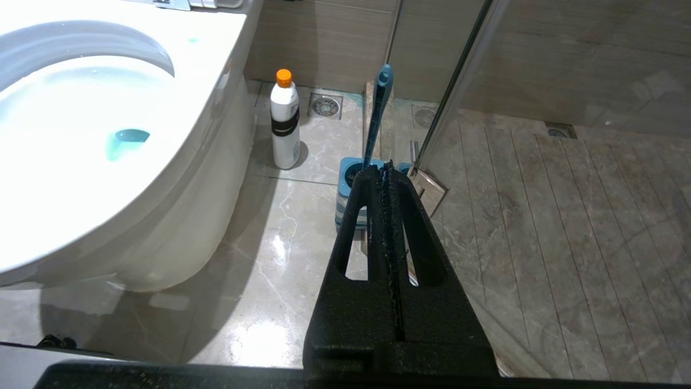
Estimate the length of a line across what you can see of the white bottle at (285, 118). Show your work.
Actual size ≈ 5.8 cm
Edge pixels: (271, 119), (298, 118)
Size in pixels = sqrt((298 - 271)^2 + (119 - 118)^2) = 27 px
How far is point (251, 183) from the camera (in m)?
0.807
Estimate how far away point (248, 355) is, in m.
0.605
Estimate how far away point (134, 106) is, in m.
0.603
